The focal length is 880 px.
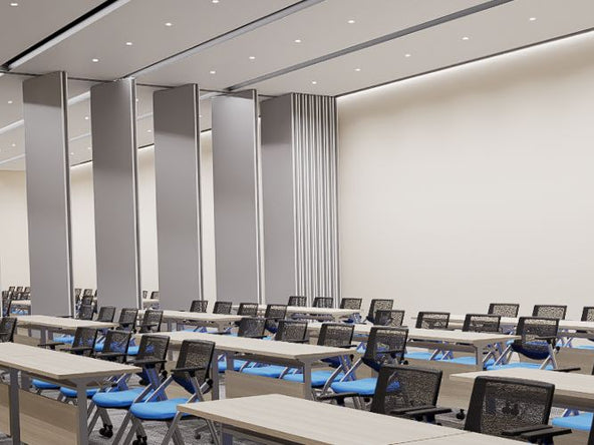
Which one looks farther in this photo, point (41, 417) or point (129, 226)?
point (129, 226)

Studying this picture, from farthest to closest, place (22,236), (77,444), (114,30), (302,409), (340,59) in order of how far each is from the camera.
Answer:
(22,236)
(340,59)
(114,30)
(77,444)
(302,409)

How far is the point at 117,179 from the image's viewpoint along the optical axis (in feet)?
46.9

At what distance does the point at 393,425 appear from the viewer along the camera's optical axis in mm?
3595

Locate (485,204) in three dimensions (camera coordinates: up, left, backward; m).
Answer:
(0.27, -2.90, -13.70)

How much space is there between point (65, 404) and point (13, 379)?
3.38ft

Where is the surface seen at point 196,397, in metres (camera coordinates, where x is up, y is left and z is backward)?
(-1.19, 0.68, -5.98)

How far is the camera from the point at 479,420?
3.89 m

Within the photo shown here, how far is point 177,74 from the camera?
46.3 feet

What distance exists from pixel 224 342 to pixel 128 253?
743 cm

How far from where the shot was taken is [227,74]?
1431 centimetres

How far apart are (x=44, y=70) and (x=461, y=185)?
6.75 meters

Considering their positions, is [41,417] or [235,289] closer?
[41,417]

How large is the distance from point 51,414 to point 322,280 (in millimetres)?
10828

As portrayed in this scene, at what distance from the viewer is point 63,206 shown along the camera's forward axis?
13566 millimetres

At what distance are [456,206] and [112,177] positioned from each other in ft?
18.2

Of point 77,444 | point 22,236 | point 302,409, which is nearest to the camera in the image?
point 302,409

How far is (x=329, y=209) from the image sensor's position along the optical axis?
53.5ft

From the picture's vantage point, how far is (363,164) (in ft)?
52.8

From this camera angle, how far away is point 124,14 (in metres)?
10.6

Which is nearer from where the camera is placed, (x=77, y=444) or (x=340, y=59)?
(x=77, y=444)

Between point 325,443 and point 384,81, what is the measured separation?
12447mm

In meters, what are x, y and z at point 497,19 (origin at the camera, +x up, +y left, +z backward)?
(2.59, -2.55, -11.35)
